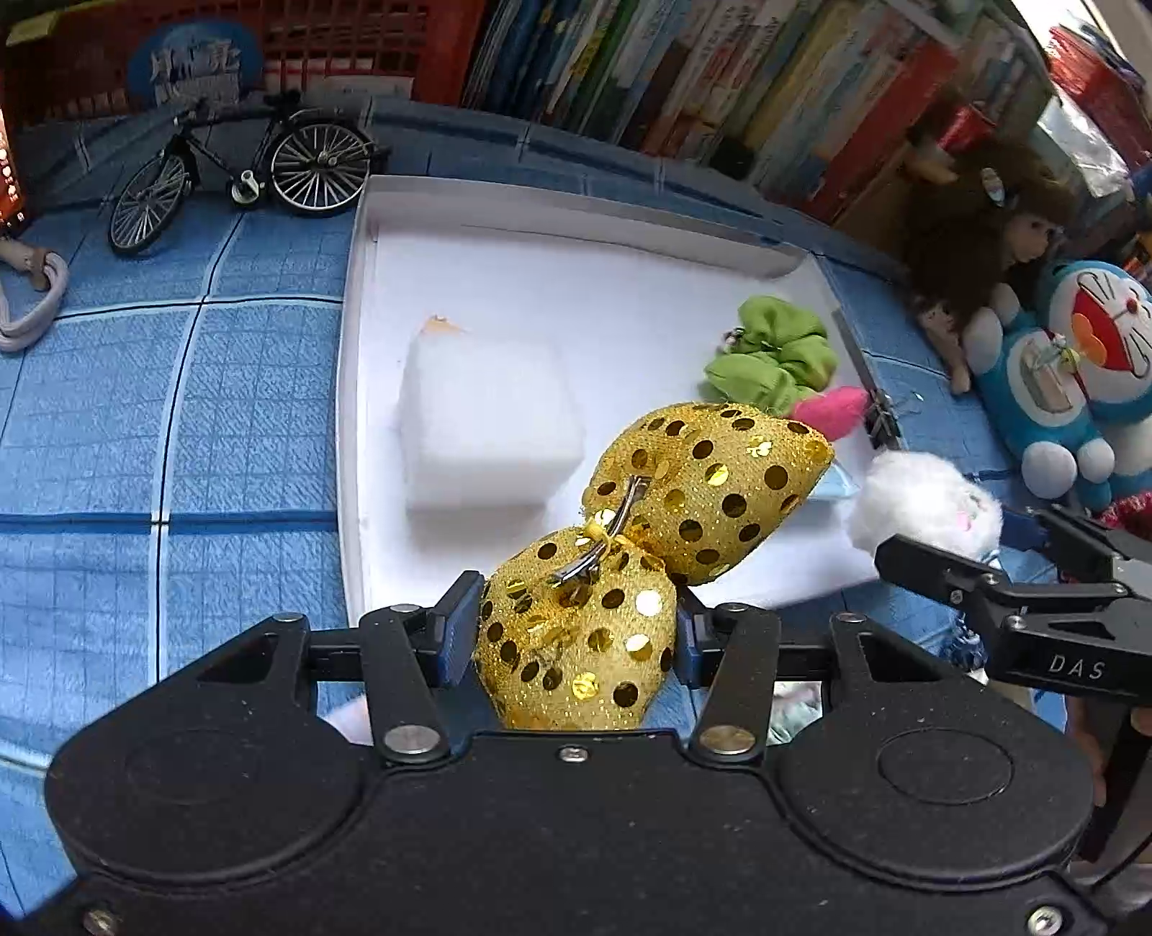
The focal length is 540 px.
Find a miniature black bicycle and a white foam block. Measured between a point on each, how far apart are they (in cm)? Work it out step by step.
Miniature black bicycle: pixel (238, 173), depth ≈ 23.1 cm
White foam block: pixel (490, 425), depth ≈ 18.6 cm
Offset in the image plane ≈ 22.0 cm
Depth offset = 23.1 - 18.6 = 4.5 cm
Total distance = √(offset in the image plane² + depth offset²) = √(22.0² + 4.5²) = 22.5 cm
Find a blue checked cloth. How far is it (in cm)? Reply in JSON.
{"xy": [181, 433], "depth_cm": 18.3}
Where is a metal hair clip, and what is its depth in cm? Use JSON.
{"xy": [622, 513], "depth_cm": 13.4}
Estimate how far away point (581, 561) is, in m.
0.128
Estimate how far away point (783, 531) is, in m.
0.267
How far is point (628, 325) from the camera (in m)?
0.290
